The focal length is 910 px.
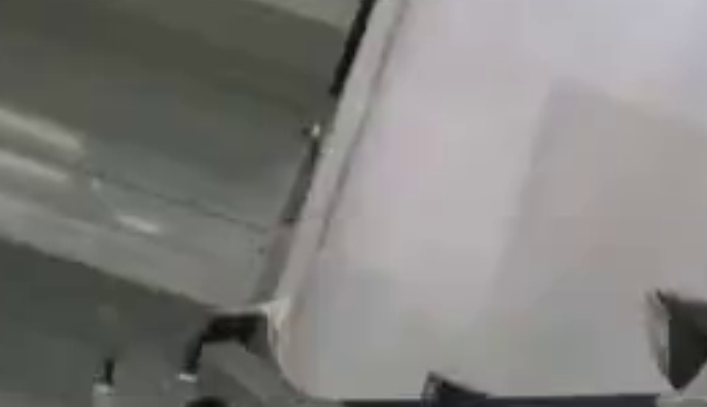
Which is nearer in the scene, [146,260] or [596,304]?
[146,260]

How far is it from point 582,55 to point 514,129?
7.79 inches

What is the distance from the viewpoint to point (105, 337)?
4.398 feet

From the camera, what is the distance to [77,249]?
1004 mm

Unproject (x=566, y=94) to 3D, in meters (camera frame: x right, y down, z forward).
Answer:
(0.391, -0.199, 1.617)

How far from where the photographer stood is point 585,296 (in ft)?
5.13

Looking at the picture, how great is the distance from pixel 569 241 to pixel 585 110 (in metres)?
0.24

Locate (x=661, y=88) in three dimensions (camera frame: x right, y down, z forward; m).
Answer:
(0.578, -0.213, 1.630)

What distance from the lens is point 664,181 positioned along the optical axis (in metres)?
1.60

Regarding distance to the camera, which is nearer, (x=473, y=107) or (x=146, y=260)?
(x=146, y=260)

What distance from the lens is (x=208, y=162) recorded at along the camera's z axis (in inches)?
55.49

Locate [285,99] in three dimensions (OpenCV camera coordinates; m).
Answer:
(-0.103, -0.164, 1.428)

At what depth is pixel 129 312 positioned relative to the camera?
1345 mm

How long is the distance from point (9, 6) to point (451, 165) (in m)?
0.76

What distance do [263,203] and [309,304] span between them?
0.649ft

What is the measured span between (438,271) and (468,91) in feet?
1.07

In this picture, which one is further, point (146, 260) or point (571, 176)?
point (571, 176)

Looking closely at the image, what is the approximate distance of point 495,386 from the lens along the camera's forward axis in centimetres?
152.3

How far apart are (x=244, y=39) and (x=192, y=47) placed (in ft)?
0.61

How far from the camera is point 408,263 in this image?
1.54 m

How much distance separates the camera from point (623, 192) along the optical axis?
5.242ft
